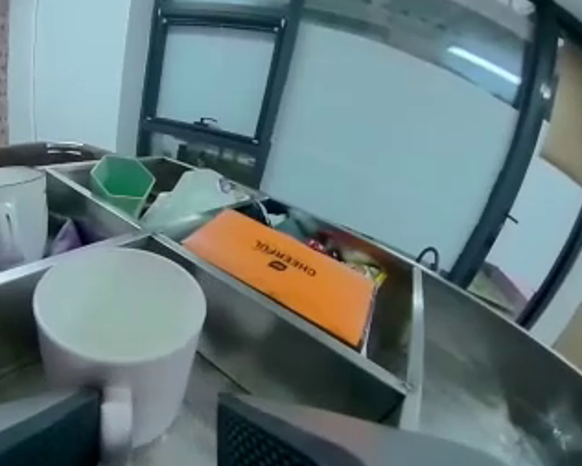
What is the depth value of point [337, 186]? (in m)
2.074
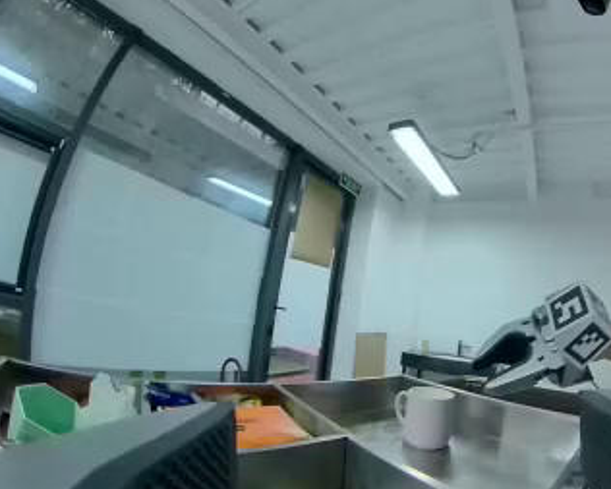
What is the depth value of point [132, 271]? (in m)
1.896
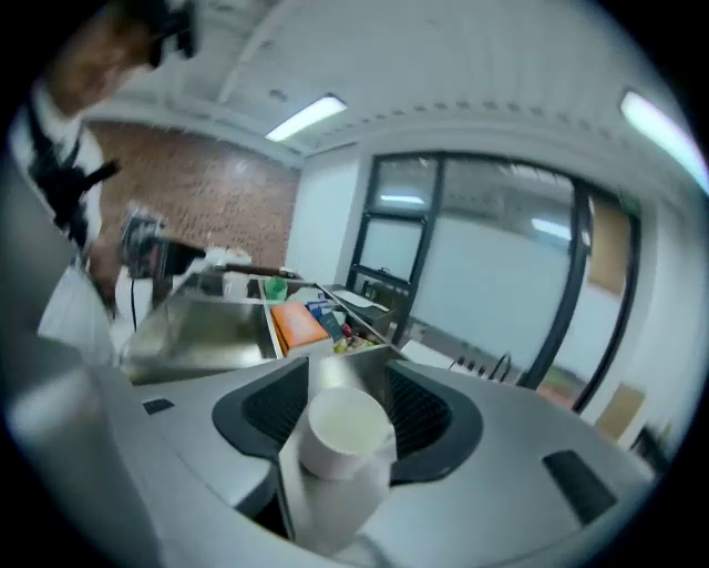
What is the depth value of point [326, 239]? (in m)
2.398
